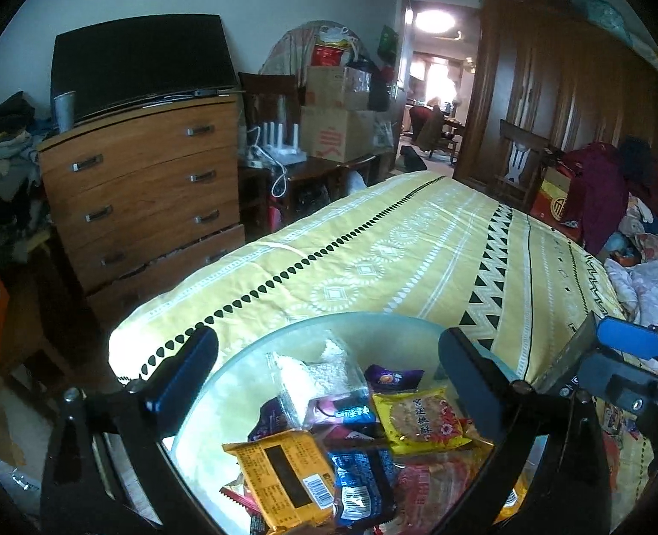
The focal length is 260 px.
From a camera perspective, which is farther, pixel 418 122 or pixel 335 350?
pixel 418 122

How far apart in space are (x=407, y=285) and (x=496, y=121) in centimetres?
180.0

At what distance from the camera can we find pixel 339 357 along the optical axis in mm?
235

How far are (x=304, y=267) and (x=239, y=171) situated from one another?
81.4cm

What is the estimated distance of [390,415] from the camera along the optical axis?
0.212 metres

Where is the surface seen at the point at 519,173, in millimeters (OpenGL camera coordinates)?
(1385, 659, -1438)

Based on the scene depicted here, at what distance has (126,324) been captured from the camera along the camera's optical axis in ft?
1.088

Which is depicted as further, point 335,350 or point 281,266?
point 281,266

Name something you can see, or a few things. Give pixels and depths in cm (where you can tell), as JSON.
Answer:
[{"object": "wooden dresser", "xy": [149, 192], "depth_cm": 71.4}, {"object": "orange packet", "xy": [286, 479], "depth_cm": 14.7}, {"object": "glass bowl", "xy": [358, 318]}, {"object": "yellow cookie packet", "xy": [418, 419], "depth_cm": 20.4}, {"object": "blue packet", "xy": [363, 487]}, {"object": "yellow patterned bed cover", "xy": [414, 252], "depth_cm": 58.2}]

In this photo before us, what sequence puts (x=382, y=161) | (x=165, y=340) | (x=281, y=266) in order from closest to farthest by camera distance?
1. (x=165, y=340)
2. (x=281, y=266)
3. (x=382, y=161)

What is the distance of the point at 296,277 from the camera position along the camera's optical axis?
46.2cm

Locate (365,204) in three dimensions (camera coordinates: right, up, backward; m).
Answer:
(0.103, 0.176, -0.722)

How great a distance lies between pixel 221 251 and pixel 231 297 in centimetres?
78.2

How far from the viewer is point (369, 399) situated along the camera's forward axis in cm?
23.3

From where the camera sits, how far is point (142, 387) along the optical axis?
6.2cm

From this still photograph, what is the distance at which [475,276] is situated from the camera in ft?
1.796

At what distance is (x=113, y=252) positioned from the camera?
0.683 metres

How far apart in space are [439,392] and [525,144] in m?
1.960
